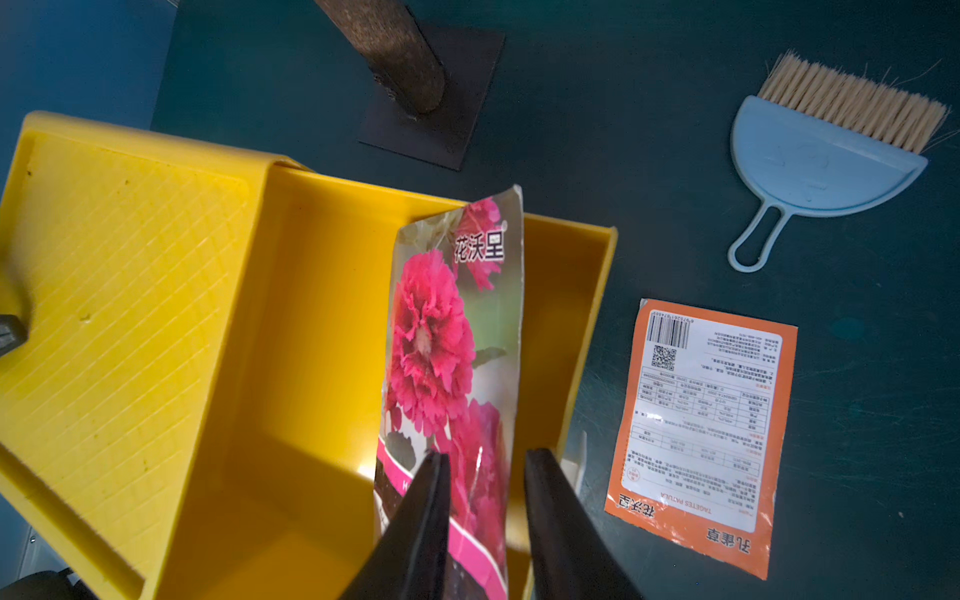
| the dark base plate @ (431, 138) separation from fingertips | 354 millimetres. |
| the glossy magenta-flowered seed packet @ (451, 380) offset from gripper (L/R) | Left by 15 millimetres. |
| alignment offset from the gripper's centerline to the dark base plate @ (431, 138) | Left by 61 millimetres, up by 57 millimetres. |
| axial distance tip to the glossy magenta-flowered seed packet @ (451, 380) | 32 millimetres. |
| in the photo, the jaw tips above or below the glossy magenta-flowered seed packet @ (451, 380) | Below. |
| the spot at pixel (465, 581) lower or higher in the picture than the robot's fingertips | Lower. |
